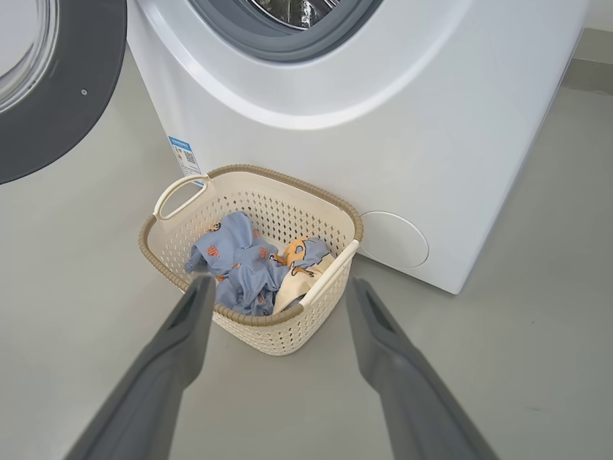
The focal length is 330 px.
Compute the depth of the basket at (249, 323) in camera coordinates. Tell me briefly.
The depth is 0.332 metres.
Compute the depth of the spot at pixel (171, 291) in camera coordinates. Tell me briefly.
The depth is 0.522 metres.
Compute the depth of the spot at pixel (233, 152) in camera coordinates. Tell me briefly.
The depth is 0.536 metres.
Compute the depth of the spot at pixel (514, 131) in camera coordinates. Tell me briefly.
The depth is 0.289 metres.
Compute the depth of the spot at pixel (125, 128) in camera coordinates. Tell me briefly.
The depth is 0.937 metres.
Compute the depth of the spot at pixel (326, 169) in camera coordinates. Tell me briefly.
The depth is 0.444 metres.
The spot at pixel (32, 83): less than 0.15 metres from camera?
no
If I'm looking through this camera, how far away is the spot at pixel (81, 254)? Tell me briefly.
The depth is 0.593 metres.
